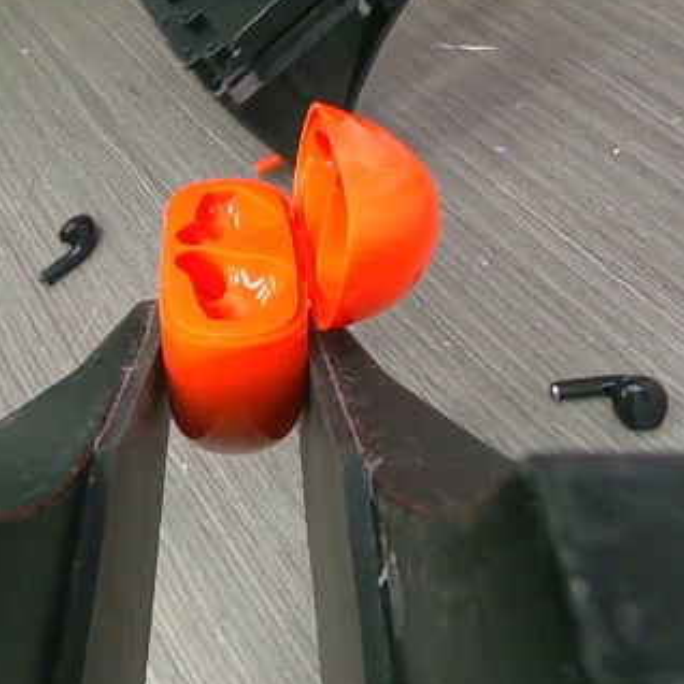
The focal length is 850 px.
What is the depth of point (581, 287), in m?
0.284
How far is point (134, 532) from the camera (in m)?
0.101
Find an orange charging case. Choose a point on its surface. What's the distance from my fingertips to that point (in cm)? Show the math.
Where the fingertips would meet: pixel (234, 324), depth ~ 14.9 cm
Orange charging case: pixel (261, 265), depth ~ 12.0 cm
Forward = object depth - fingertip depth = 12.0 - 14.9 = -2.9 cm
Right of the fingertips ~ 0.4 cm
Down from the fingertips ~ -1.2 cm
Total distance = sqrt(forward**2 + right**2 + down**2) = sqrt((-2.9)**2 + 0.4**2 + (-1.2)**2) = 3.2 cm
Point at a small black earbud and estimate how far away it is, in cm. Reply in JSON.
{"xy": [637, 396], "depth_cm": 24.7}
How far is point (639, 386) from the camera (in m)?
0.248
